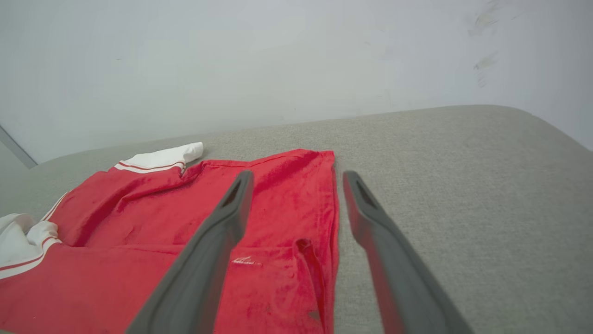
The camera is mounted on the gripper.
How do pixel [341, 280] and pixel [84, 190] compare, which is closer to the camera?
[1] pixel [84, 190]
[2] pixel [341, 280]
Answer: 2
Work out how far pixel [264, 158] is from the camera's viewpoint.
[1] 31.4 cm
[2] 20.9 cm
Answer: 1
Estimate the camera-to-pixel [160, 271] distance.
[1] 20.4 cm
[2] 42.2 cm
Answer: 1
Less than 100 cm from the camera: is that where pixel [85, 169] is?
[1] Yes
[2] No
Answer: 1
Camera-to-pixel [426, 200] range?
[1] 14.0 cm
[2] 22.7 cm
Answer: 2
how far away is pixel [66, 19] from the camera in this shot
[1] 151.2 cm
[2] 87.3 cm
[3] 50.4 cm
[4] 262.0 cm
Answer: 3
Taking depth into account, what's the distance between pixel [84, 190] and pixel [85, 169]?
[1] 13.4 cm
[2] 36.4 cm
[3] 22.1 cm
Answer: 1
